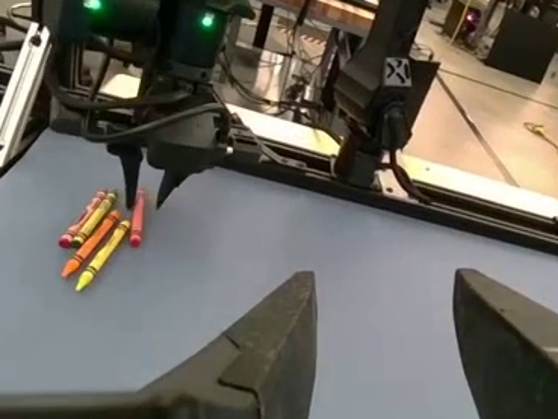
Input: Would tapping the yellow crayon at (120, 230) from the left move it closer to the middle of the image?
Output: yes
Input: A person stands in front of the camera, facing it. Which of their hands, right or left, is farther from the red crayon at (141, 192)?
Output: left
